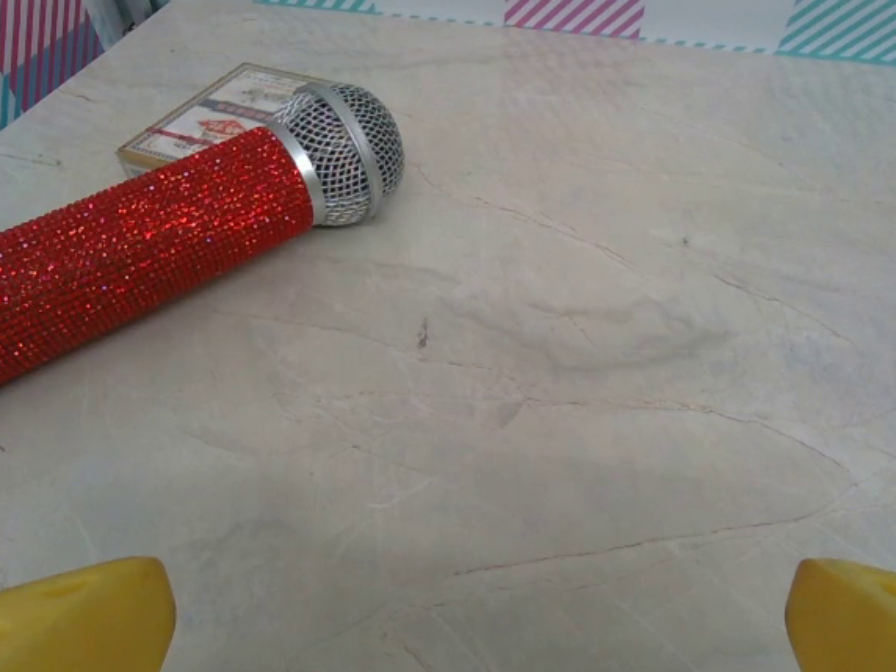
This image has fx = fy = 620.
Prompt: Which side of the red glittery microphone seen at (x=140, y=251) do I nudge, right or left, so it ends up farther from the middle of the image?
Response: Right

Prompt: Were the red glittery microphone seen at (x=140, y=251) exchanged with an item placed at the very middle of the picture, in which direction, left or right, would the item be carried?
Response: Left

